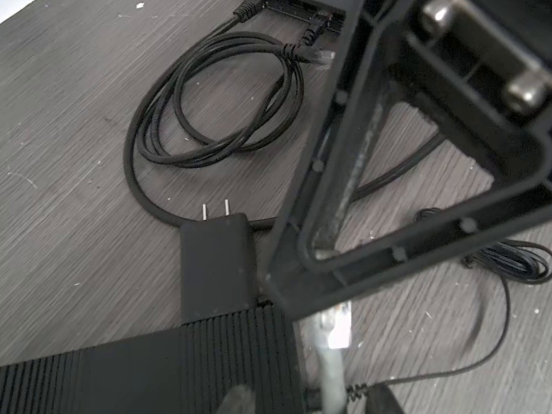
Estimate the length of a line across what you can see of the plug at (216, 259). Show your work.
True size: about 4.7 cm
Edges: (214, 217), (220, 314)
Size in the image = sqrt((220 - 214)^2 + (314 - 217)^2) = 97 px
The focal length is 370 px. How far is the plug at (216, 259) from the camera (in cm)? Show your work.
Depth = focal length * true size / size in the image = 370 * 4.7 / 97 = 17.9 cm
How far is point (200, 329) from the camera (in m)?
0.168
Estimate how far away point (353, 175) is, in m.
0.087
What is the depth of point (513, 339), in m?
0.178
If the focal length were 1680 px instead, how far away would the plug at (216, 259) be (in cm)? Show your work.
Depth = focal length * true size / size in the image = 1680 * 4.7 / 97 = 81.4 cm
